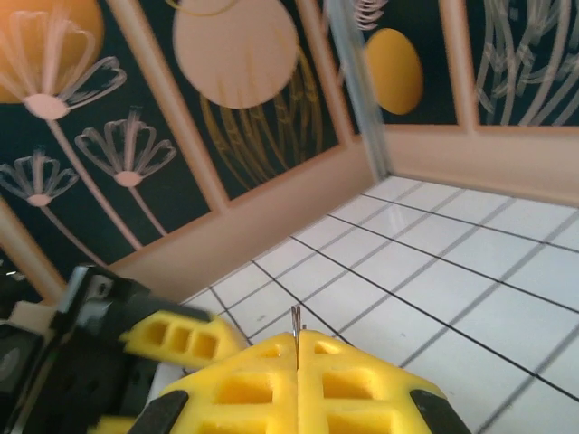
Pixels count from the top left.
Query: Depth reading at pixel <123, 146>?
A) 65.7 cm
B) 33.5 cm
Result: A
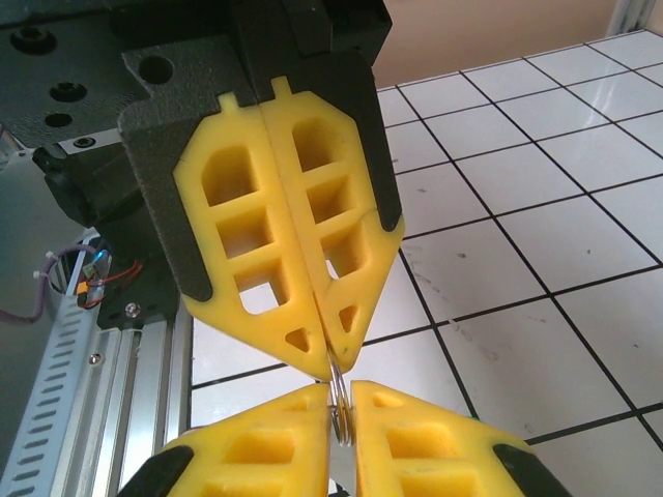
Query: Depth reading at pixel <456, 93>?
A) 56.9 cm
B) 118.5 cm
C) 39.5 cm
D) 82.1 cm
Result: A
